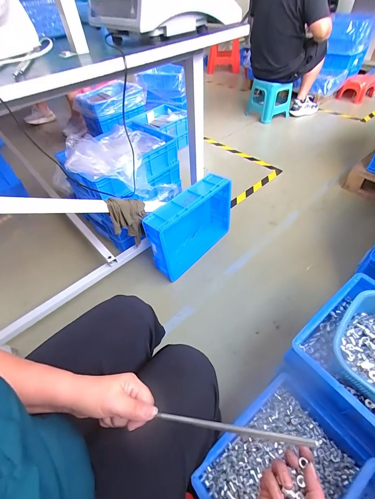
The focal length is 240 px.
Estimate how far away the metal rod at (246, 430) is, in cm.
28.7
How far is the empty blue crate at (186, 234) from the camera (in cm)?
100.5
